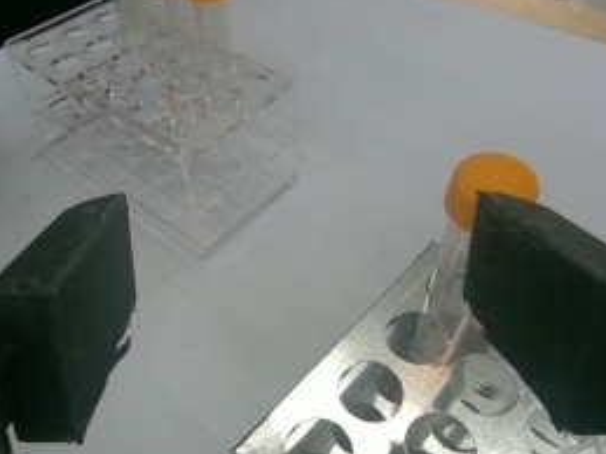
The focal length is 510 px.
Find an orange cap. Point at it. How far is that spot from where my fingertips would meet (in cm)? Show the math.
Where the fingertips would meet: pixel (303, 261), depth ≈ 11.2 cm
Orange cap: pixel (490, 172), depth ≈ 12.7 cm
Forward = object depth - fingertip depth = 12.7 - 11.2 = 1.5 cm
Right of the fingertips ≈ 4.8 cm
Down from the fingertips ≈ -2.1 cm
Straight-line distance = √(forward² + right² + down²) = √(1.5² + 4.8² + (-2.1)²) = 5.4 cm
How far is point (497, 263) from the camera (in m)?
0.092
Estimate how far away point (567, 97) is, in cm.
35.2
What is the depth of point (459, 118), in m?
0.343
